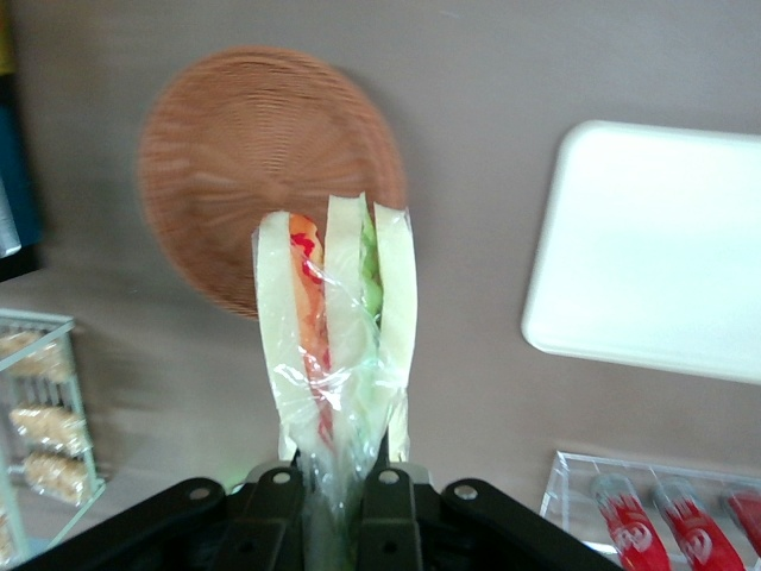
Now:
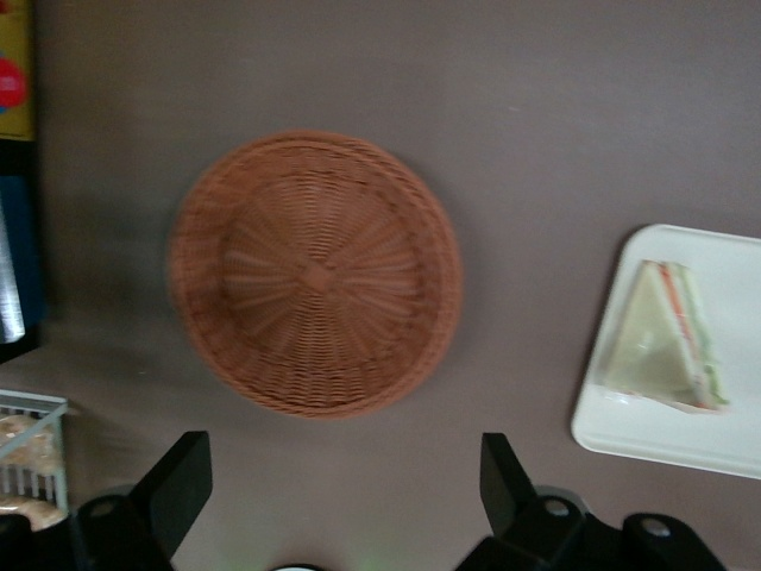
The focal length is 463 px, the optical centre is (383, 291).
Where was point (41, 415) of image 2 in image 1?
[49, 331]
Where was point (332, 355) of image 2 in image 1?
hidden
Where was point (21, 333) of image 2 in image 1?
[17, 249]
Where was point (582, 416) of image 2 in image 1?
[531, 317]
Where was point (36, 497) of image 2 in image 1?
[55, 405]
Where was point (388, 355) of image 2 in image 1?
hidden
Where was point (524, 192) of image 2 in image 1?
[463, 97]
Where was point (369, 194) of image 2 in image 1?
[315, 108]
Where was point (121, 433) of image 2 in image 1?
[121, 347]
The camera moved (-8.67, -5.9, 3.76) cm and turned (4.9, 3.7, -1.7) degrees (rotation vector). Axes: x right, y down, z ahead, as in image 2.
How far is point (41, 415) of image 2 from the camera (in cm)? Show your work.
Match in image 1: (49, 331)
Lens distortion: small
Corrected for the turn = (49, 331) rotated by (-4.9, -3.7, 1.7) degrees = (-4, 363)
Parallax in y = 363 − 415 = -52 px
Pixels from centre = 363 − 291 = 72 px
Depth = (focal length × move down − pixels from centre × move ahead) ÷ parallax = (463 × (-5.9) − 72 × 3.76) ÷ (-52) = (-2731.7 − 270.72) ÷ (-52) = -3002.42 ÷ (-52) = 57.7 cm
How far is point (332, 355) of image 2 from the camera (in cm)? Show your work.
Match in image 1: hidden, so can't triangulate
Depth by eye ≈ 52.1 cm
